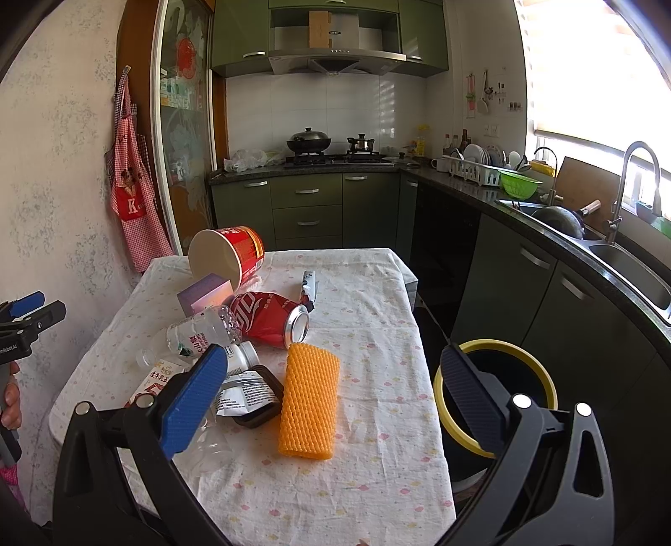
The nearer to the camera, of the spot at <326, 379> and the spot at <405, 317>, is the spot at <326, 379>.
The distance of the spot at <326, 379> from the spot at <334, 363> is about 3.0 centimetres.
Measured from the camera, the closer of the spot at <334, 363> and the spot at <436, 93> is the spot at <334, 363>.
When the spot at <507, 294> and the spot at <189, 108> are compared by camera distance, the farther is the spot at <189, 108>.
